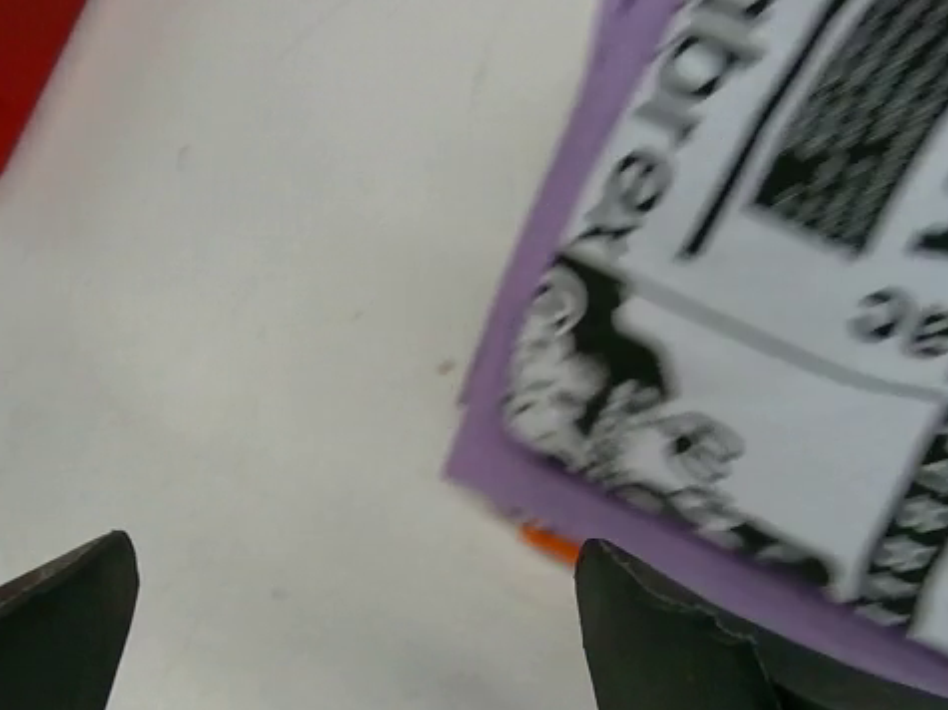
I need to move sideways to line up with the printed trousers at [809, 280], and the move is 13.7 cm right.
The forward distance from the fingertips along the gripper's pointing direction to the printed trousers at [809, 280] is 11.8 cm.
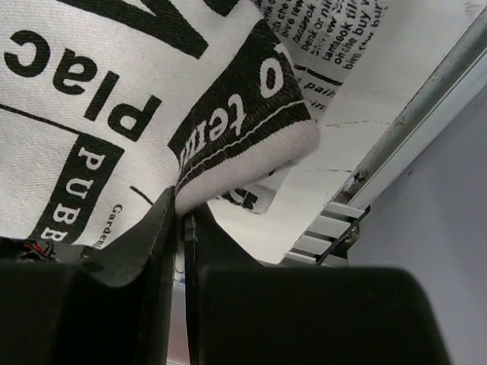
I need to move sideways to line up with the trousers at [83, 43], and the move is 3.1 cm left.
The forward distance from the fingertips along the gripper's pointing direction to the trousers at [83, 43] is 2.3 cm.
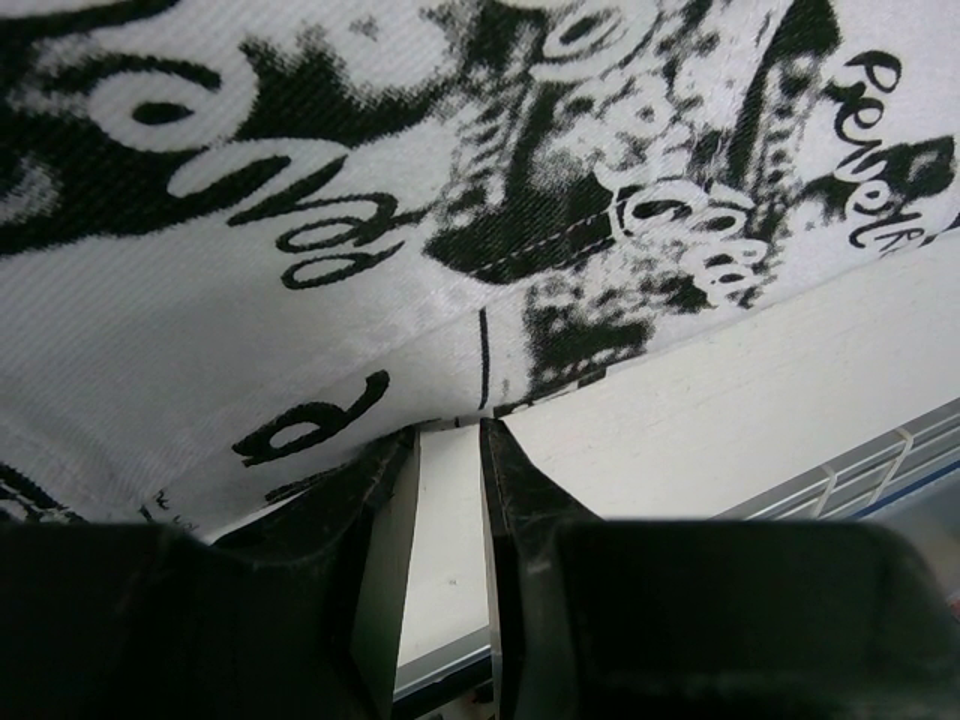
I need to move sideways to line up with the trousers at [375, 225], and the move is 1.1 cm left.
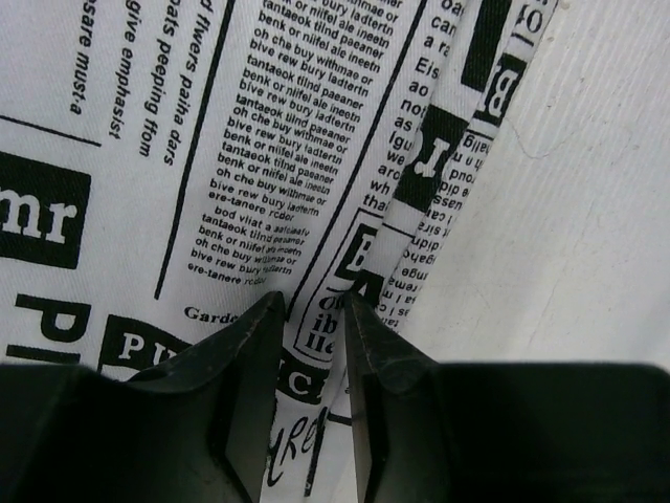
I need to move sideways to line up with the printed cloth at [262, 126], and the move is 1.4 cm left.
